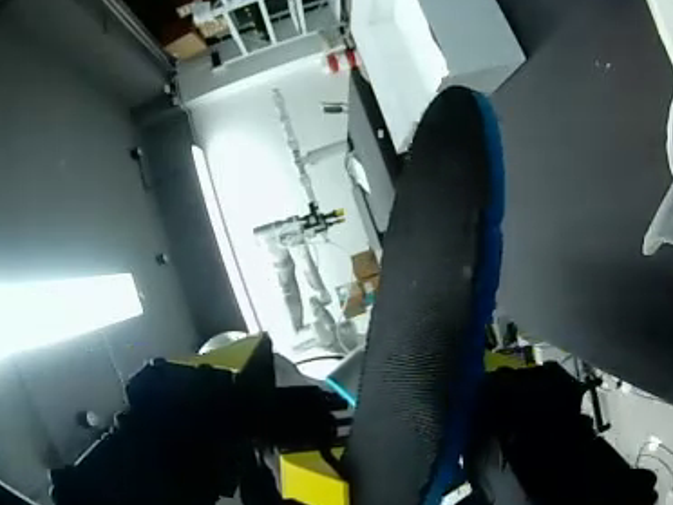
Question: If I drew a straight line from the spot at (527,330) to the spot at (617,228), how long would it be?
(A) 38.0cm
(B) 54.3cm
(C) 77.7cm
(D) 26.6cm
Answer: (A) 38.0cm

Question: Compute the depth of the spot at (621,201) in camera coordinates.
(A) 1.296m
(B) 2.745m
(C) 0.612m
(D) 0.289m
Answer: (D) 0.289m

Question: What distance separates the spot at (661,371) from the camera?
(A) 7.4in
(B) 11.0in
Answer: (B) 11.0in

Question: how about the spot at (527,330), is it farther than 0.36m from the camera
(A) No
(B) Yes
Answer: (B) Yes

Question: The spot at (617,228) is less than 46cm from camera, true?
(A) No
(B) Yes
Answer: (B) Yes

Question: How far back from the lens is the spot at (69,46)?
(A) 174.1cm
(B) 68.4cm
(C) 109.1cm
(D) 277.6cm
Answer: (D) 277.6cm

